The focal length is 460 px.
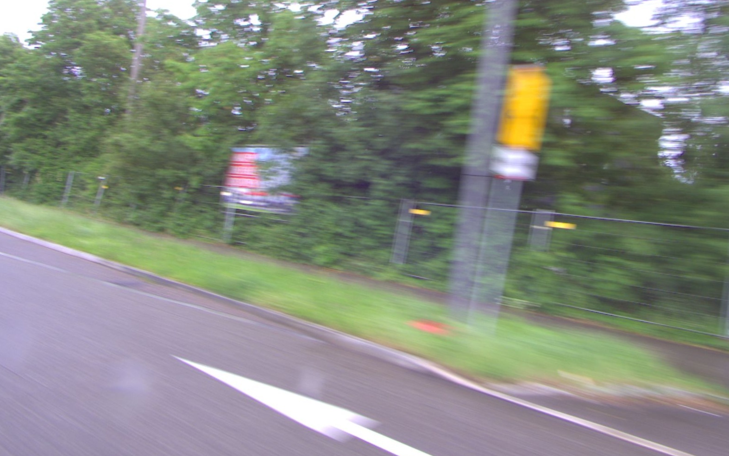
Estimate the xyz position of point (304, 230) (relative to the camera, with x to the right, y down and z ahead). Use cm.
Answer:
(-168, 5, 1319)

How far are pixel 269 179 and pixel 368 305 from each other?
9944 mm

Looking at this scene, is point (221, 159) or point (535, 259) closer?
point (535, 259)

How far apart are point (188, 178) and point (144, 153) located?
1.91 m

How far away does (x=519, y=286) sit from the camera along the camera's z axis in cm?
1002

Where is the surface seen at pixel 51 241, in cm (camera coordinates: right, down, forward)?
(-787, 32, 1216)

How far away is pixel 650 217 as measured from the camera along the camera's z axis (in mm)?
9661

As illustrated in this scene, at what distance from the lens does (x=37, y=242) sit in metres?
12.2

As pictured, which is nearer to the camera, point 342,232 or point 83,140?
point 342,232

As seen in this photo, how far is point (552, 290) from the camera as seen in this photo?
30.0ft

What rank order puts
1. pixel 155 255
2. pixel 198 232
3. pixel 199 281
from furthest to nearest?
pixel 198 232 > pixel 155 255 > pixel 199 281

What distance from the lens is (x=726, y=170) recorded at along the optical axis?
364 inches

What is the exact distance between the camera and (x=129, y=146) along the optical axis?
17.5m

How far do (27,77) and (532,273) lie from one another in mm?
33548

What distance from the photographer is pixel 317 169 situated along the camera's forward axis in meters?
13.4

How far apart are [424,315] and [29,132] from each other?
28.5 meters

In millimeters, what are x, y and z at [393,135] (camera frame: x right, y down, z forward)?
(745, -2207, 11294)

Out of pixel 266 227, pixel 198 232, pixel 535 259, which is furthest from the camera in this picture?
pixel 198 232

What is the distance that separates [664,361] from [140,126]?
724 inches

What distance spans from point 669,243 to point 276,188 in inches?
406

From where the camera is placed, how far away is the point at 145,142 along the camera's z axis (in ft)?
56.5

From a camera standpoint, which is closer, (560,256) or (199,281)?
(199,281)

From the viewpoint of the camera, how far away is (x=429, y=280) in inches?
429
